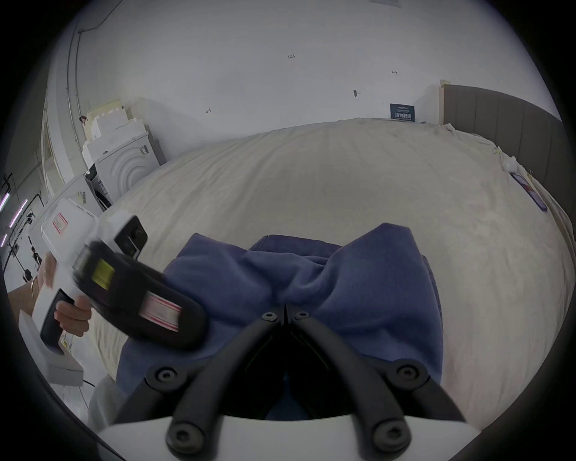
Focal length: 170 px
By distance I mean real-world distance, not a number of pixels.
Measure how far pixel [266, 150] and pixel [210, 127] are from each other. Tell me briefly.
Close to 90.7 cm.
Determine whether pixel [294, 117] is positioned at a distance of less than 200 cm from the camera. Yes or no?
Yes
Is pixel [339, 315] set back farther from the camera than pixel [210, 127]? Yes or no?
No
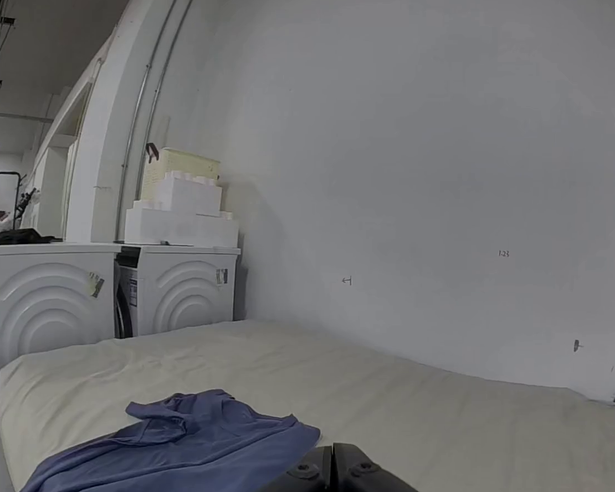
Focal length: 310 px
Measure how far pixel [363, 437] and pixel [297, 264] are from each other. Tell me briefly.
Close to 107.4 cm.
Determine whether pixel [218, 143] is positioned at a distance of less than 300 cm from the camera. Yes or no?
Yes
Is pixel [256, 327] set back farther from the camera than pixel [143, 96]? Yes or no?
No
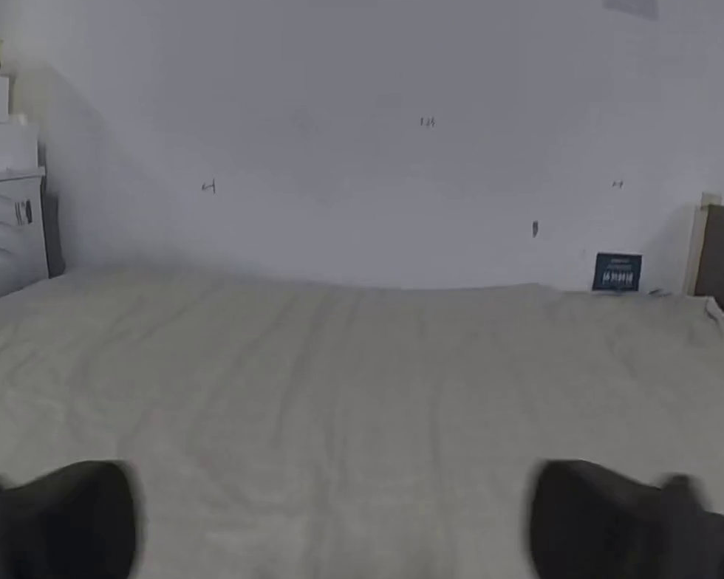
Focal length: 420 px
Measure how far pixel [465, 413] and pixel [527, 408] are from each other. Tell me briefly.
Close to 9.5 cm.
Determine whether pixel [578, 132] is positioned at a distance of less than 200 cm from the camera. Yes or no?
Yes
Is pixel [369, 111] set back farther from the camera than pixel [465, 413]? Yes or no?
Yes
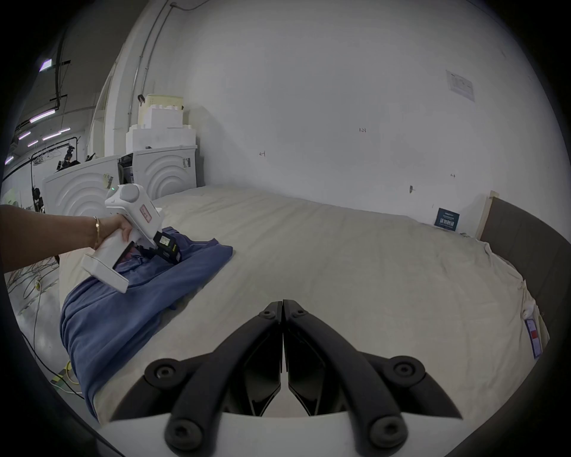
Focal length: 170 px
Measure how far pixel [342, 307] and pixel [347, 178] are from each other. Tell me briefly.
Close to 83.2 cm.
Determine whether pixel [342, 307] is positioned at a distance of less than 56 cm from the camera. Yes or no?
Yes
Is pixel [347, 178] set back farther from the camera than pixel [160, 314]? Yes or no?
Yes
